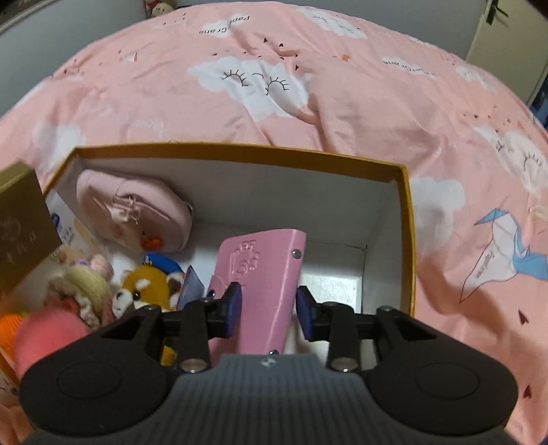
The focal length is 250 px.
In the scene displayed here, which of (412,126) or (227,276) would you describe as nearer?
(227,276)

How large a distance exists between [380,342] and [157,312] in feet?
0.257

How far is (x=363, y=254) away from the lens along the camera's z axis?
23.7 centimetres

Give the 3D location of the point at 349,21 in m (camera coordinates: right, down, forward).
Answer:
(0.288, -0.752, 0.659)

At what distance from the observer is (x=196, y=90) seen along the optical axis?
1.182 ft

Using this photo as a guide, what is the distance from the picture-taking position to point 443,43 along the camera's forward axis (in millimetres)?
1161

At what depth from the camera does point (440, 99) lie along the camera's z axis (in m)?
0.418

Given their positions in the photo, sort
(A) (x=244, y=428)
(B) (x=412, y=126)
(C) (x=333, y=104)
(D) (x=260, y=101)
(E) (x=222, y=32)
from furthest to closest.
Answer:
(E) (x=222, y=32)
(D) (x=260, y=101)
(C) (x=333, y=104)
(B) (x=412, y=126)
(A) (x=244, y=428)

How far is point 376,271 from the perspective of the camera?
184mm

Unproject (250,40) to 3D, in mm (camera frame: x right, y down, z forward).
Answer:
(-45, -466, 504)

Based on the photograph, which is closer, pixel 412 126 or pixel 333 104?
pixel 412 126

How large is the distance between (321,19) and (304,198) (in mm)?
777

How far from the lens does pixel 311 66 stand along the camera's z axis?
1.175 ft

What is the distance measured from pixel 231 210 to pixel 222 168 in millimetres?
53

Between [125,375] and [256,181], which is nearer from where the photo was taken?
[125,375]

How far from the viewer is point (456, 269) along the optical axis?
17.9 centimetres

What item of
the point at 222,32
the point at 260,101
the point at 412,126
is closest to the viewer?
the point at 412,126

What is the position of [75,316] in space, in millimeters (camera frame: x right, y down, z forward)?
(-145, 64, 145)

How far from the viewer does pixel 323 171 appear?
16.9cm

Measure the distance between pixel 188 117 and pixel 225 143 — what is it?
21.2 cm

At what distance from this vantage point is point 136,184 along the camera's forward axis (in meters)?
0.201

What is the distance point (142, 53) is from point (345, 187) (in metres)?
0.649

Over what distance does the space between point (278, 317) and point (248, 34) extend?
66.7 centimetres
